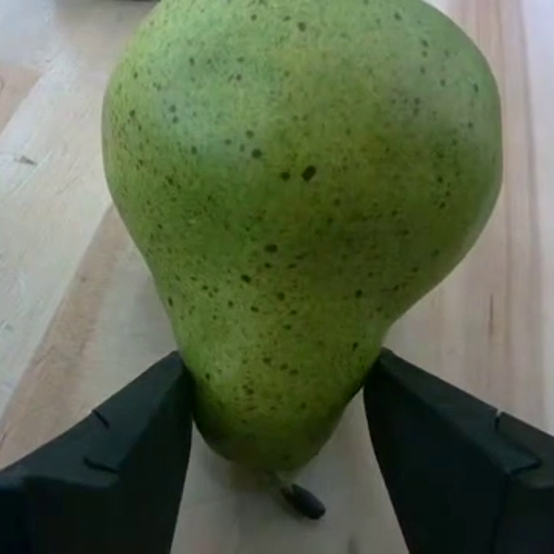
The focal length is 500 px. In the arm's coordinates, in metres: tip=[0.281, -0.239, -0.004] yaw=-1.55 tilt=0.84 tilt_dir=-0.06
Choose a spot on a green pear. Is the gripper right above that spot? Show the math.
Green pear: at (302, 128)
Where the gripper would land: (282, 368)
Error right in the picture ≈ -0.006 m (measured parallel to the ground, though from here the point appears right of the landing spot)
Error up in the picture ≈ 0.016 m
Picture right, in the arm's axes = (cos(yaw), sin(yaw)) = (cos(-1.55), sin(-1.55)) = (0.021, -1.000)
Picture up, in the arm's axes = (-sin(yaw), cos(yaw)) = (1.000, 0.021)
Move = error right × picture right + error up × picture up = -0.006 × (0.021, -1.000) + 0.016 × (1.000, 0.021) = (0.016, 0.006) m
New position = tip + move = (0.281, -0.239) + (0.016, 0.006) = (0.297, -0.233) m
Length of the move = √(0.016² + 0.006²) = 0.017 m
Lined up (within 0.02 m)? 0.017 < 0.02, so yes
